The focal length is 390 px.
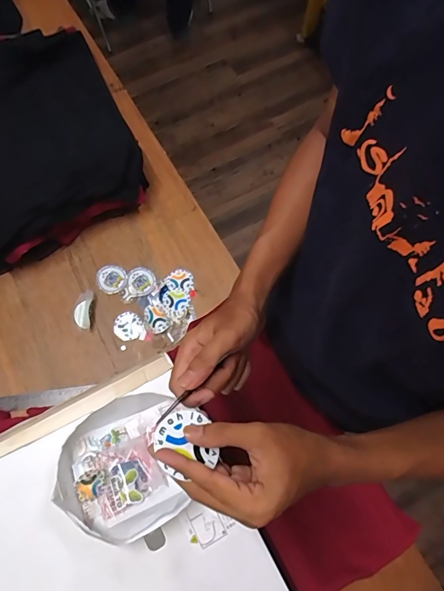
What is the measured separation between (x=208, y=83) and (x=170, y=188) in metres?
1.423

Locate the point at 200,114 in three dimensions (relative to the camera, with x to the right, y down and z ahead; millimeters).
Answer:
(-109, -898, 1923)

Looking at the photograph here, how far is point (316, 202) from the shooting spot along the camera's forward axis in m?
0.422

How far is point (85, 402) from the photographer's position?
554 millimetres

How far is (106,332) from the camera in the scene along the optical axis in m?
0.756

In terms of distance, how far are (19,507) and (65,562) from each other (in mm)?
91

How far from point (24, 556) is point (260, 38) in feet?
8.207

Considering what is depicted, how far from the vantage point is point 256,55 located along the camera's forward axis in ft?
6.926

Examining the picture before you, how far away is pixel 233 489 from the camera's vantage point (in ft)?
1.003

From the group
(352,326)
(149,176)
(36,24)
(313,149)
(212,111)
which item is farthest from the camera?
(212,111)

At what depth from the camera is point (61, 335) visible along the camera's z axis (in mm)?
743

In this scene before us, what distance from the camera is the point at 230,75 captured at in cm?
203.6

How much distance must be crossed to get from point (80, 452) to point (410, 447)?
405 millimetres

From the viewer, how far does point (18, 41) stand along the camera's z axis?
84.7 cm

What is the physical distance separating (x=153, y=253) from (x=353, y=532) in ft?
2.007

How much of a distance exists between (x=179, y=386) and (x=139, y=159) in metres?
0.555

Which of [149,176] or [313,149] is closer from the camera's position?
[313,149]

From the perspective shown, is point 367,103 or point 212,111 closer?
point 367,103

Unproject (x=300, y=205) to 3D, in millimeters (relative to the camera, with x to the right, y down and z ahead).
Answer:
(91, -106, 453)

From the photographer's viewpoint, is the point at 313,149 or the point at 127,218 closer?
the point at 313,149

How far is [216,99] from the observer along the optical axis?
1976mm

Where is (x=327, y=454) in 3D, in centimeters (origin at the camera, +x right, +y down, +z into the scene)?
(9.3, 14.0, 34.2)

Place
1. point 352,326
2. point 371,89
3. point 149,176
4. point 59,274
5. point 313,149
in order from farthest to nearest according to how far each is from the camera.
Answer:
point 149,176
point 59,274
point 313,149
point 352,326
point 371,89
